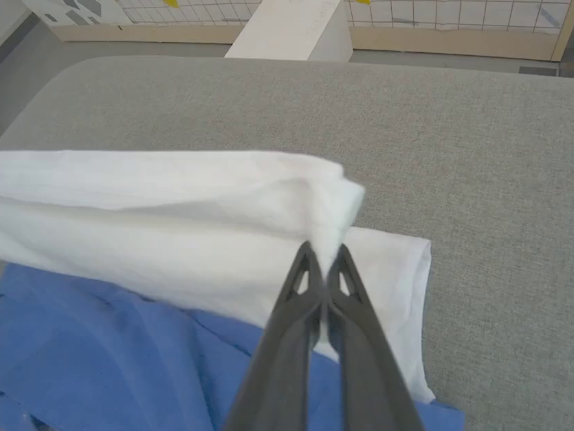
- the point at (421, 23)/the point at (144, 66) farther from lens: the point at (421, 23)
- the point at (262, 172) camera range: 0.11m
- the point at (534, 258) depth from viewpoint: 0.19m
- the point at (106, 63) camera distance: 0.52m
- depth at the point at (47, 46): 1.62m
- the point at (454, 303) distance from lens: 0.19m
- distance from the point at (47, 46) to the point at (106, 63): 1.49m
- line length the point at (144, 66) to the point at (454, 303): 0.48m
